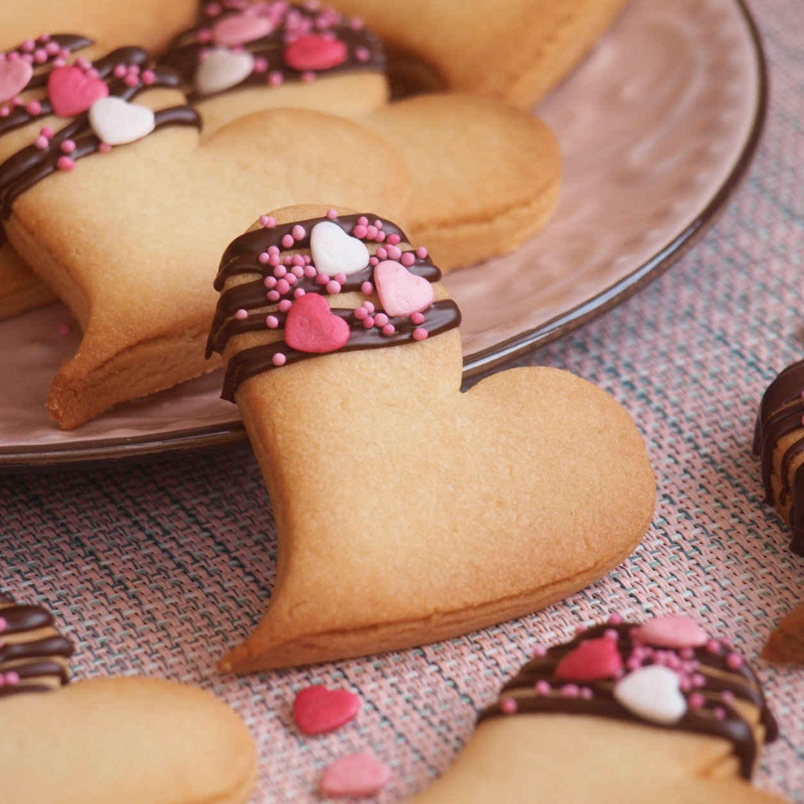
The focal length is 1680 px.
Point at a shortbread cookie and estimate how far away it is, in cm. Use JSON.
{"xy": [406, 448], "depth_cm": 22.6}
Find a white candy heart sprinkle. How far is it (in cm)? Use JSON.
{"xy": [652, 695], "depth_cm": 20.2}
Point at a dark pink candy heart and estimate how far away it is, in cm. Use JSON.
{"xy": [591, 661], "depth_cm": 20.8}
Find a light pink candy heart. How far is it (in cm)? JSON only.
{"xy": [673, 633], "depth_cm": 21.0}
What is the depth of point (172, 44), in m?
0.30
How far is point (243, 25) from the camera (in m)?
0.29
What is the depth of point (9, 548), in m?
0.25
